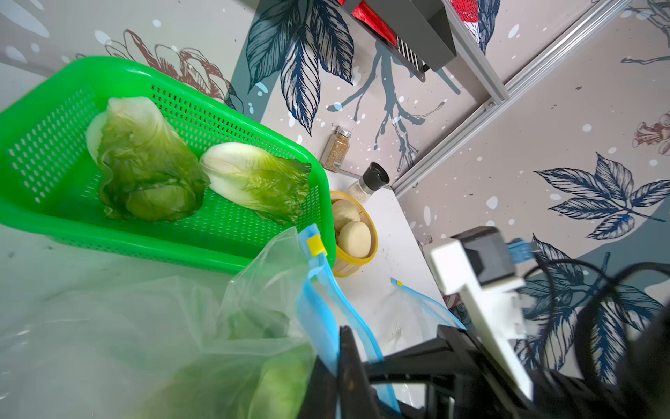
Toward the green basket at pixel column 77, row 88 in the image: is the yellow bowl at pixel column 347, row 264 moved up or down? up
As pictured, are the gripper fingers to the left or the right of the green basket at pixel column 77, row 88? right
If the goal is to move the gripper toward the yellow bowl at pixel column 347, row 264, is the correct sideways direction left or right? right
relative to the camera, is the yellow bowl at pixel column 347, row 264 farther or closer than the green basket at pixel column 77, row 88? farther
